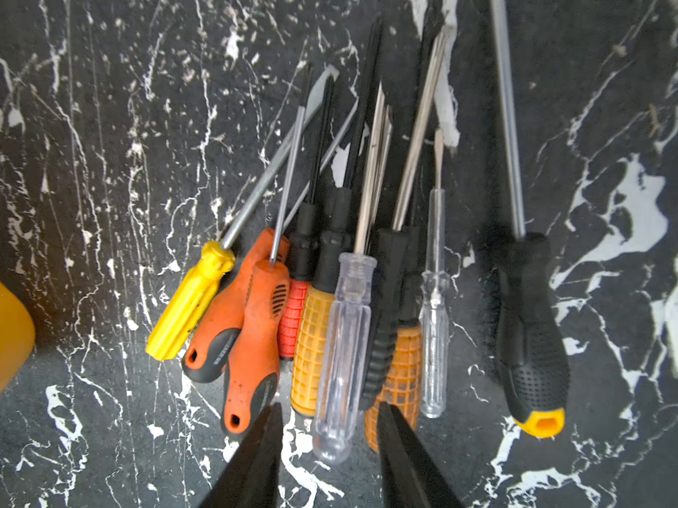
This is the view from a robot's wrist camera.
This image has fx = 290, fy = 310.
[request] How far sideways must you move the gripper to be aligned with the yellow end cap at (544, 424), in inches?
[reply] Should be 3.7in right.
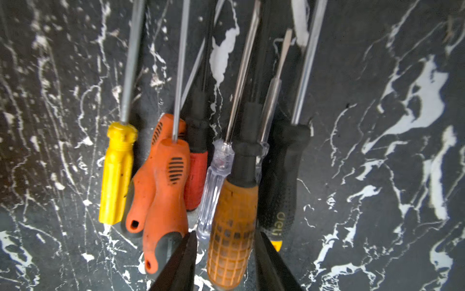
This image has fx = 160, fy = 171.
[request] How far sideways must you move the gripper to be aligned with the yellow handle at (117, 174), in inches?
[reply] Should be 2.8in left.
